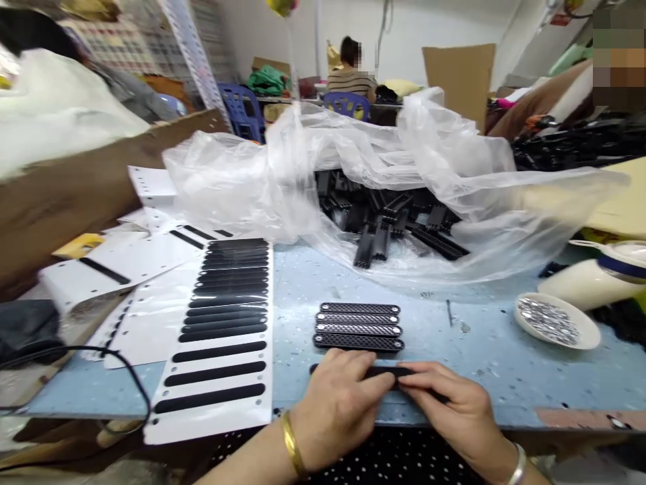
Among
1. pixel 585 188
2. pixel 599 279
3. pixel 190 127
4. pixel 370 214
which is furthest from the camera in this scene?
pixel 190 127

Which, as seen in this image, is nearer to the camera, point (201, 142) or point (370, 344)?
point (370, 344)

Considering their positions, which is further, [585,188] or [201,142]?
[201,142]

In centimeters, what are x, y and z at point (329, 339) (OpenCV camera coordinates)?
(1.2, 19.1, 31.9)

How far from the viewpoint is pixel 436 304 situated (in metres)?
0.39

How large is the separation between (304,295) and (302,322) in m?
0.06

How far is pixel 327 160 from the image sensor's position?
0.68m

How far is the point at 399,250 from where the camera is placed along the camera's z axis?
1.616 feet

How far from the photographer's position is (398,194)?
2.018ft

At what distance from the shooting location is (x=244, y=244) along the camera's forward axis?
1.916 feet

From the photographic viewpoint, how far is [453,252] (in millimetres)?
460

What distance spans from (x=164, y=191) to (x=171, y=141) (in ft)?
1.08

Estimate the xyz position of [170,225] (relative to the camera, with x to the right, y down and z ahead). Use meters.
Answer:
(-0.383, -0.059, 0.570)

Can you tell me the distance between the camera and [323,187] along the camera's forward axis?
0.61m

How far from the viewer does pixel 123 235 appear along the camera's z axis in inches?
20.80

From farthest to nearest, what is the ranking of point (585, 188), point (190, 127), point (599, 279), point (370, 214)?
point (190, 127) > point (370, 214) > point (599, 279) > point (585, 188)

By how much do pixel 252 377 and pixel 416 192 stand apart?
2.118 feet

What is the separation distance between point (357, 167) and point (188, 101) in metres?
2.92

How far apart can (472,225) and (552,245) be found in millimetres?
137

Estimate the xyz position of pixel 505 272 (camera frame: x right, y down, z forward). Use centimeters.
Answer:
(32.3, 7.1, 34.9)

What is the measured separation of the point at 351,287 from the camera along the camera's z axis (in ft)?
1.39

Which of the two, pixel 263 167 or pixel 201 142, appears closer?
pixel 263 167

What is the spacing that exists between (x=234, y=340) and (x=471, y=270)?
459 mm
